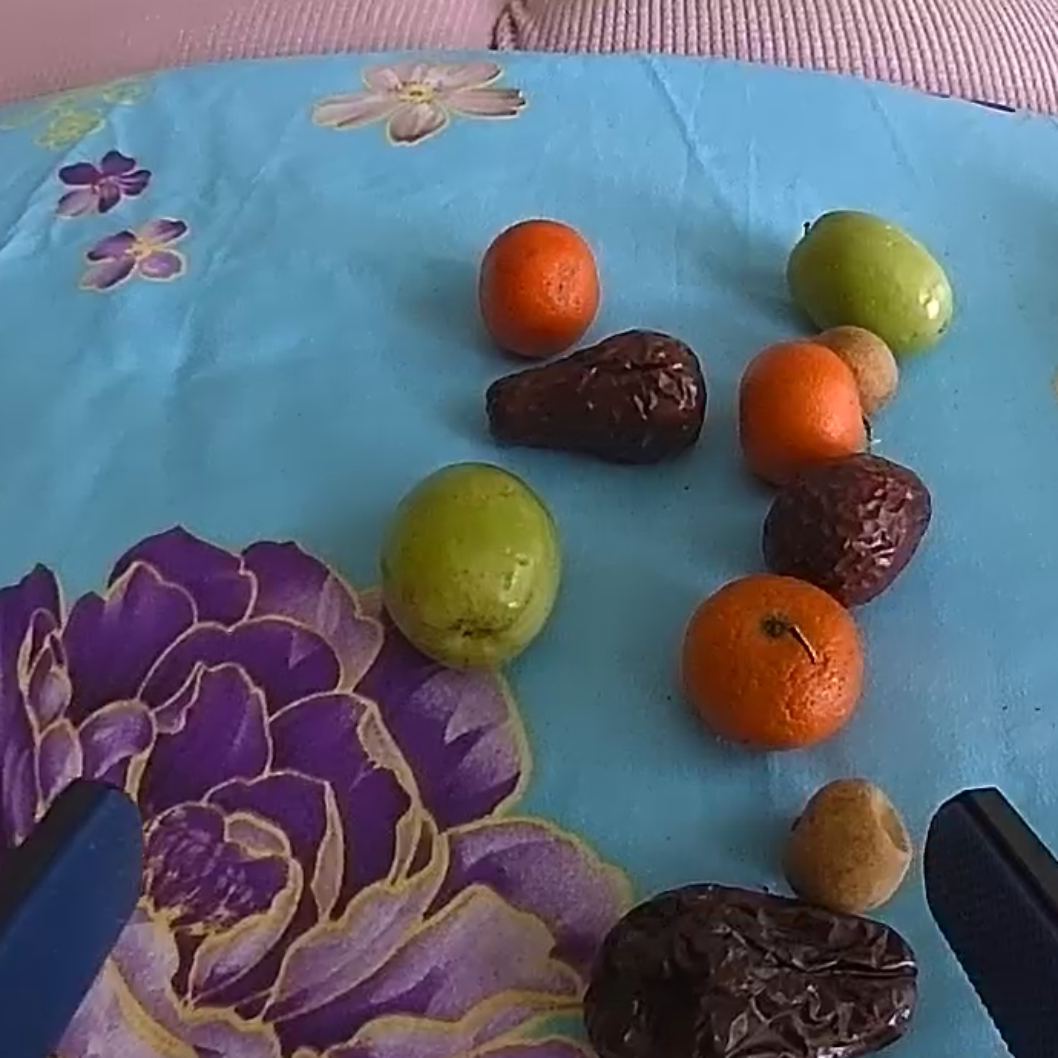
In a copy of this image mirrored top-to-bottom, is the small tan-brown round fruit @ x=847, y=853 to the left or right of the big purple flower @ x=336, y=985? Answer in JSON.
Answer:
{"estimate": "right"}
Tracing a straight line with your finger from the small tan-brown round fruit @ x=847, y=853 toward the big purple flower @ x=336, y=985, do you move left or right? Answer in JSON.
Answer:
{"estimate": "left"}
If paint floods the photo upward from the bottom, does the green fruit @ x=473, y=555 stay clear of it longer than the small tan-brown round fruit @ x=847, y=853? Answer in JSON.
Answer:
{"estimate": "yes"}
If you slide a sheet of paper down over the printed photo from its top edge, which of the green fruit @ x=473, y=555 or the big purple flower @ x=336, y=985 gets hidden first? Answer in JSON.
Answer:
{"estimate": "the green fruit"}
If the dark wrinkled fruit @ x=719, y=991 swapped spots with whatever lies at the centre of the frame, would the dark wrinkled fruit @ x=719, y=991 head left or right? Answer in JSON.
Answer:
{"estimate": "left"}
